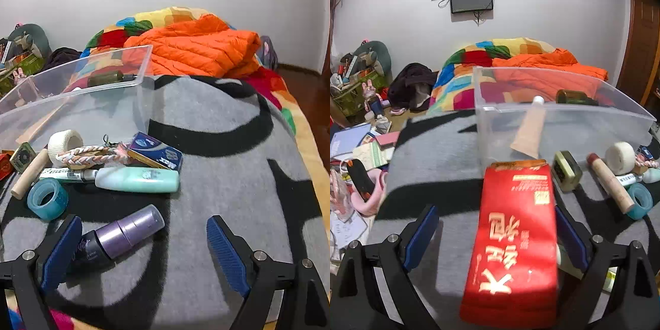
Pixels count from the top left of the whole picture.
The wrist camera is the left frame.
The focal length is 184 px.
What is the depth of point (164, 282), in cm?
10.6
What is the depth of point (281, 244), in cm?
10.2
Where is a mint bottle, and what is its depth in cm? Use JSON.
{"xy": [138, 181], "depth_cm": 14.8}
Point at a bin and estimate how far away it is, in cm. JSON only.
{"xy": [58, 98], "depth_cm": 15.6}
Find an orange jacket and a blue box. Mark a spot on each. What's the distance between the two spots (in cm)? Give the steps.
Orange jacket: pixel (194, 48), depth ≈ 41.9 cm
Blue box: pixel (156, 151), depth ≈ 16.4 cm
Gap in the image plane ≈ 35.5 cm
Depth gap = 41.9 − 16.4 = 25.5 cm
Straight-line distance = √(gap in the image plane² + depth gap²) = √(35.5² + 25.5²) = 43.7 cm
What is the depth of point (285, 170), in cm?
13.9
